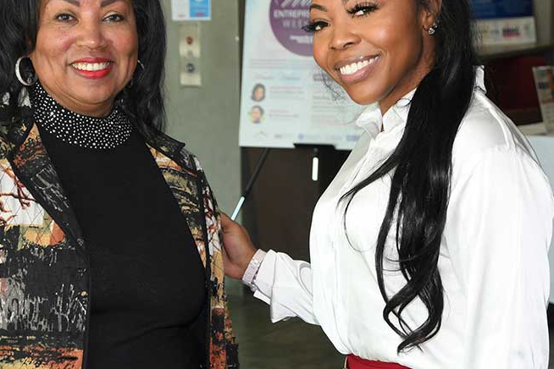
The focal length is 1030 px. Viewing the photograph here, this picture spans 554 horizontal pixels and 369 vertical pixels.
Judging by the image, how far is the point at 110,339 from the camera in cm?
182

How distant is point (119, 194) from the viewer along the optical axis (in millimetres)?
1953

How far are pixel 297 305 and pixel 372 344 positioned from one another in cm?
48

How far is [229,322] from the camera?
2160 mm

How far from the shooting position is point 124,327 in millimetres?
1840

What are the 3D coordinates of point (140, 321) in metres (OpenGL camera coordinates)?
(-0.25, -0.25, -1.87)

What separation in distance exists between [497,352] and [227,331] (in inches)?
27.5

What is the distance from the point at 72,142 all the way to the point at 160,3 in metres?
0.38

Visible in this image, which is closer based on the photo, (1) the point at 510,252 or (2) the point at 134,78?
(1) the point at 510,252

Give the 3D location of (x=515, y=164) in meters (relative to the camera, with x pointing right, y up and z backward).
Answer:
(0.37, 0.03, -1.60)

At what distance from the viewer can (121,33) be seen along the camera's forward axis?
1.94m

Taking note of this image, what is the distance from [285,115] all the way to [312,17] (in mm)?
3853

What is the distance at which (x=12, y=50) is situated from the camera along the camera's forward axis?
1.90 metres

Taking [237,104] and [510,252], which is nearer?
[510,252]

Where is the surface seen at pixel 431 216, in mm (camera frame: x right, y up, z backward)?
(246, -50, -1651)

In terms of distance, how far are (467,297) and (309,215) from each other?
183 inches

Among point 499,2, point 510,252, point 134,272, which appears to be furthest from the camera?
point 499,2

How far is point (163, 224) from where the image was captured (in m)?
1.98

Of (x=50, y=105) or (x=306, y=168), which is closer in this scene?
(x=50, y=105)

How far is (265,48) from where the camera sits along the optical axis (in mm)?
5749

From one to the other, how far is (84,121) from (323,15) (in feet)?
1.68

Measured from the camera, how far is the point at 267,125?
18.8 feet

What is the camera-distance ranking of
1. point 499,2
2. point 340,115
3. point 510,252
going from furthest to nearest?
1. point 499,2
2. point 340,115
3. point 510,252
